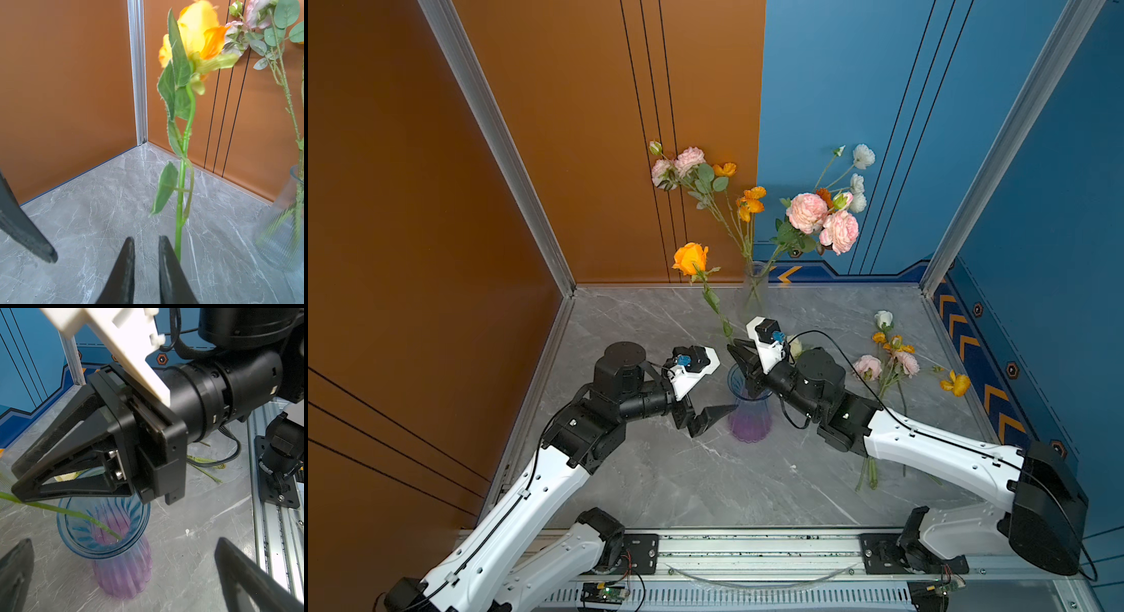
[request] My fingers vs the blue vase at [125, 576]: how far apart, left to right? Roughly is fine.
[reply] 3 millimeters to the right
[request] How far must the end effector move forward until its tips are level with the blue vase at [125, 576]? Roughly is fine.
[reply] 97 millimeters
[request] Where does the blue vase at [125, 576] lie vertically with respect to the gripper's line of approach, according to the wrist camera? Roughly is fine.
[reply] 193 millimeters down
